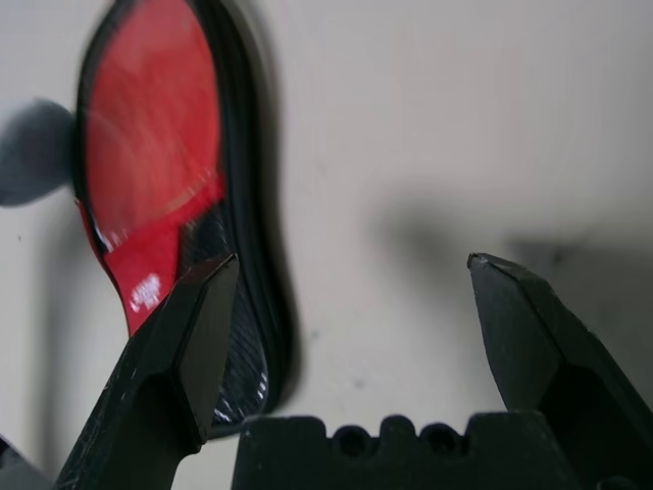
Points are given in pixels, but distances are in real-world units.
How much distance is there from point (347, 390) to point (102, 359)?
0.21 metres

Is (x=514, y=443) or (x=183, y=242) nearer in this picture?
(x=514, y=443)

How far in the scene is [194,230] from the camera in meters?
0.21

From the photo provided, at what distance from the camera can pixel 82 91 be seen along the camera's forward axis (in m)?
0.31

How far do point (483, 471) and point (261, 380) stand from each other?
140 millimetres

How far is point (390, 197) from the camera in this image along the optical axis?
5.95 inches

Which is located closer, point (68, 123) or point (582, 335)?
point (582, 335)

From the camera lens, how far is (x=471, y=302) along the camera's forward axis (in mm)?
132

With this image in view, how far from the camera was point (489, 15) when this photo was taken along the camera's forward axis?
0.13 metres

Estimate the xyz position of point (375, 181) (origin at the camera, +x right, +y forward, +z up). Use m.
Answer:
(0.021, 0.155, 0.024)

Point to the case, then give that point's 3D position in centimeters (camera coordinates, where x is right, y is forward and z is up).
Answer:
(154,154), at (-9.9, 23.9, 5.4)

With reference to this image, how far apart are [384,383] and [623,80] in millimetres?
121

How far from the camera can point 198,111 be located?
21.4cm

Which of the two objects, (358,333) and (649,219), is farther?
(358,333)

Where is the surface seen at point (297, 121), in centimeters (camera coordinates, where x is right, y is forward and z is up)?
(-1.1, 18.1, 5.5)

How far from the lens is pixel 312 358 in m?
0.17

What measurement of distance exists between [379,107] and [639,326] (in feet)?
0.36

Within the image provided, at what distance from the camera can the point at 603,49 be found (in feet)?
0.36
